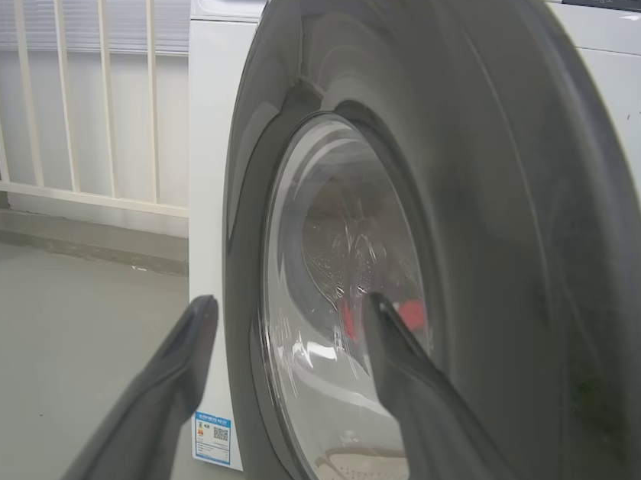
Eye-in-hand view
[request] Depth estimate for the spot at <594, 20>, please.
[reply] 0.38m
[request] How much distance lies between the spot at <104, 126> and the spot at <65, 326>, point to point?
[reply] 0.72m
[request] Which would the camera see as farther away: the spot at <5, 206> or the spot at <65, 326>?
[reply] the spot at <5, 206>
[request] Based on this photo, what's the distance between the spot at <594, 20> and the spot at <157, 27>?
[reply] 1.21m
[request] How far are the spot at <5, 206> and the spot at <31, 145> from each other?
[reply] 0.32m
[request] Tell me how far into the scene the spot at <28, 198> sits, measured from the camera.
[reply] 1.42m
[request] Say the depth of the spot at <31, 145>.
[reply] 1.33m
